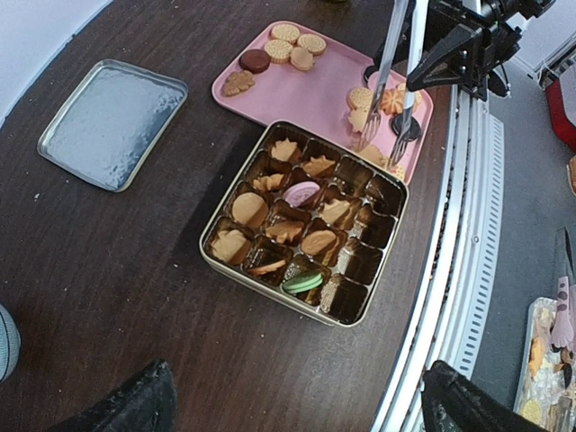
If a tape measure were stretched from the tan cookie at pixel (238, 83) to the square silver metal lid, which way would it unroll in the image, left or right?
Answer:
Left.
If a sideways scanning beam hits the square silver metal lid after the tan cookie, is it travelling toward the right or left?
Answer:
Left.
